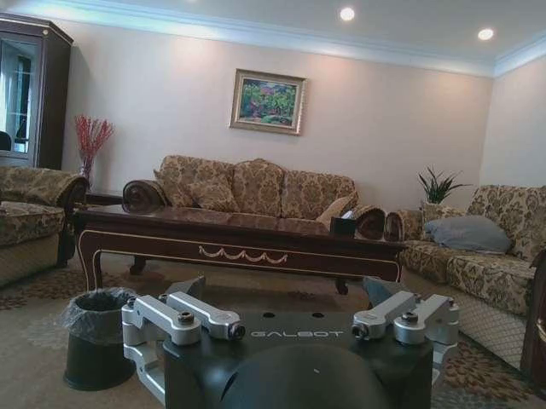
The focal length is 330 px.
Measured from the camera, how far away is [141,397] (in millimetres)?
1068

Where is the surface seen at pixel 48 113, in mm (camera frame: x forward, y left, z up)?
(3311, 2207, 932)

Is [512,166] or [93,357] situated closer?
[93,357]

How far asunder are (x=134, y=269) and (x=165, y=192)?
2.616ft

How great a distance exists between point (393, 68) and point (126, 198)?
3167mm

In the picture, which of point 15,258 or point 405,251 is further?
point 405,251

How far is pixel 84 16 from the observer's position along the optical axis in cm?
355.2

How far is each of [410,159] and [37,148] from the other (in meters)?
3.92

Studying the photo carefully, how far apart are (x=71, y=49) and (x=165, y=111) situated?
46.95 inches

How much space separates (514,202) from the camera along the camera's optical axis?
91.77 inches

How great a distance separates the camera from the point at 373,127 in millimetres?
3788

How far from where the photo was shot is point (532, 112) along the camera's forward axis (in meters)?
3.29

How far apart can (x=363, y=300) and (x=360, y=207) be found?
2.928 ft

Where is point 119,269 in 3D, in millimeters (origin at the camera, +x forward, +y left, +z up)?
(2447, 1096, -463)

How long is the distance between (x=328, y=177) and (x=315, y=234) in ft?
6.21

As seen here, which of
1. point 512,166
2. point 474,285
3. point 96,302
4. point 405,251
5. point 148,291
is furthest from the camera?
point 512,166

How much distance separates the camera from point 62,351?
127.5cm

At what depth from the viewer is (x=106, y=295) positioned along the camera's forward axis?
4.122 ft

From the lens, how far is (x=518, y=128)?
11.255 ft

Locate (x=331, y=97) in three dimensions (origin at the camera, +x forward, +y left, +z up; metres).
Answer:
(3.754, -0.699, 1.231)

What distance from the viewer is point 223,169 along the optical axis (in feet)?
11.31

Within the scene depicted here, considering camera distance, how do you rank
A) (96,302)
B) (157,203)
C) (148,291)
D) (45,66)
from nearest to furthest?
(96,302) → (148,291) → (157,203) → (45,66)

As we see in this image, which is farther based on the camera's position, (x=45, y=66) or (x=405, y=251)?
(x=45, y=66)
